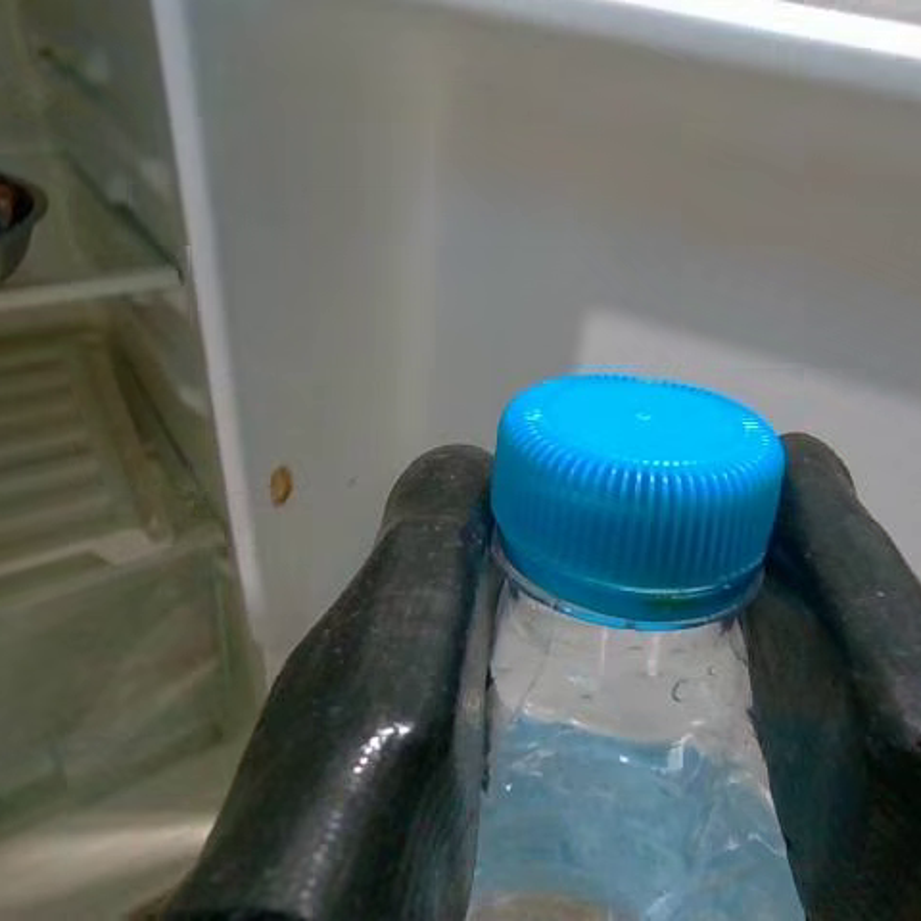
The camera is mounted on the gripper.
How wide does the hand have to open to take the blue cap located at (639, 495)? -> 2.8 cm, roughly.
